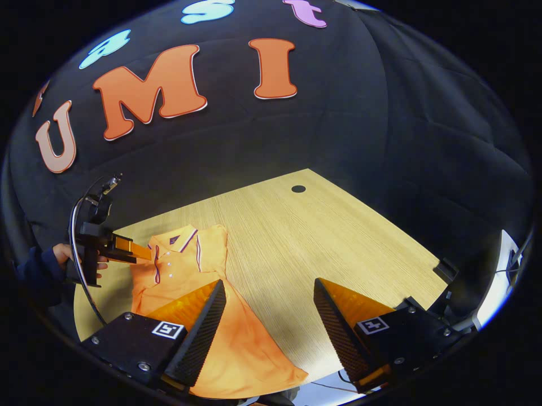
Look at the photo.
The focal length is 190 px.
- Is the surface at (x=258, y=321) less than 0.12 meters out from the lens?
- No.
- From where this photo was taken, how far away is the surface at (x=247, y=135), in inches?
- Around 22.5 inches.
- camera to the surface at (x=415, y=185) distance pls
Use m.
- Around 0.625 meters.
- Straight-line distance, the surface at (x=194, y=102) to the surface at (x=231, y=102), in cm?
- Around 11.5 centimeters.
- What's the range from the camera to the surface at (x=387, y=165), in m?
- Around 0.693 meters.
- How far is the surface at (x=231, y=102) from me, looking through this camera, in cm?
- Around 46.8 centimeters.
